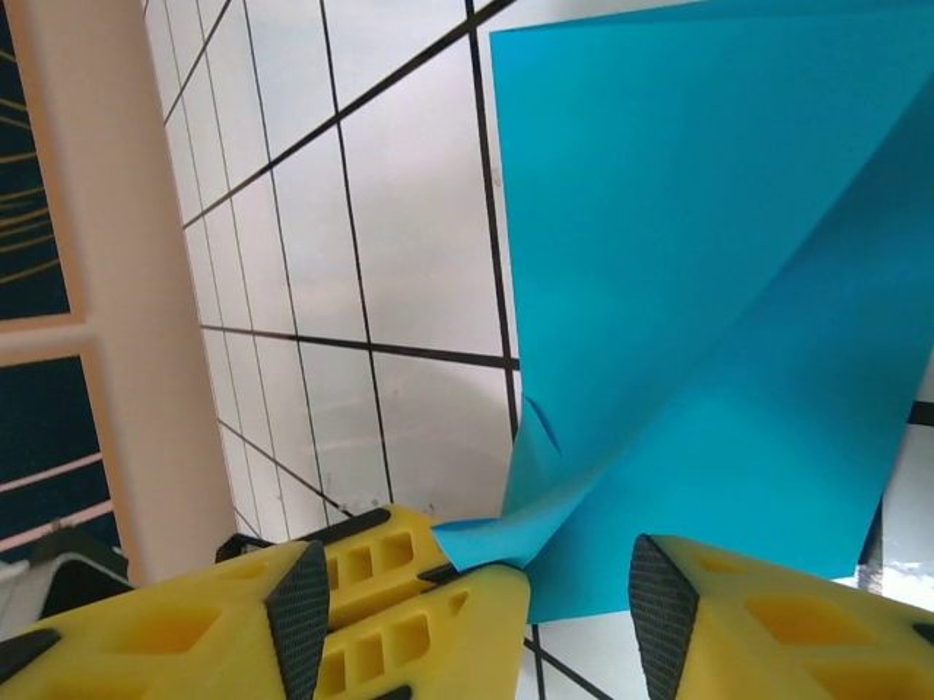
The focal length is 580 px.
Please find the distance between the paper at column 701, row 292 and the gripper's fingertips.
about 7.2 cm
